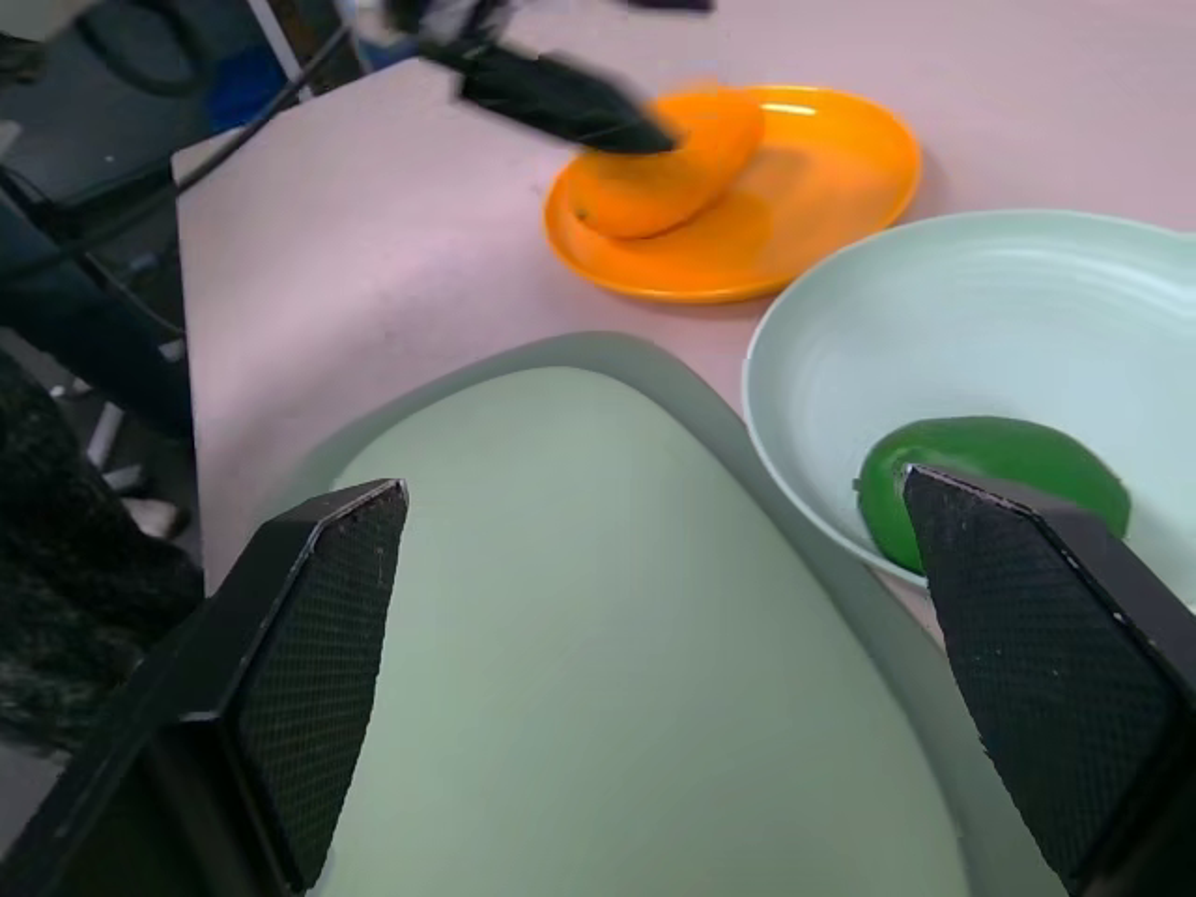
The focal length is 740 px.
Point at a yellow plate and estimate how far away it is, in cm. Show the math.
Pixel: (828, 182)
Opposite edges: (580, 275), (902, 122)
Apparent size = √((902 − 580)² + (275 − 122)²) = 357 px
Physical size ≈ 17.4 cm
Depth = focal length × physical size / apparent size = 740 × 17.4 / 357 = 36.1 cm
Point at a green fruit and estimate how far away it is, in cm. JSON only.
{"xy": [1036, 456], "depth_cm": 19.2}
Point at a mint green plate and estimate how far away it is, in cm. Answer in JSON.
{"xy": [1053, 318], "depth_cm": 27.2}
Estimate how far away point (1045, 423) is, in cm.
24.9
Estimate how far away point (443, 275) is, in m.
0.39
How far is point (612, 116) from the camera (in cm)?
30.3
